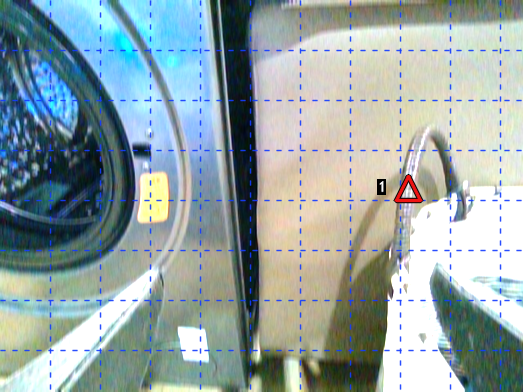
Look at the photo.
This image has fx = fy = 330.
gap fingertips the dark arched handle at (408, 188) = 15.5 centimetres
